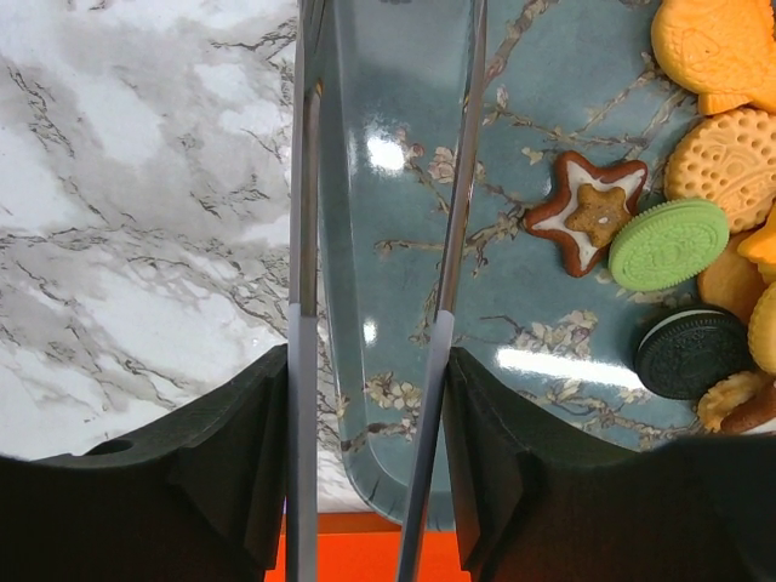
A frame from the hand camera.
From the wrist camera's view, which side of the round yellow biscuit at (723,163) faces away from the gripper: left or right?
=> Right.
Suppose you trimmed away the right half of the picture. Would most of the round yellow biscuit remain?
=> No.
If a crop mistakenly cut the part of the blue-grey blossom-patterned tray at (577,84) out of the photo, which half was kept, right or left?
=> Left.
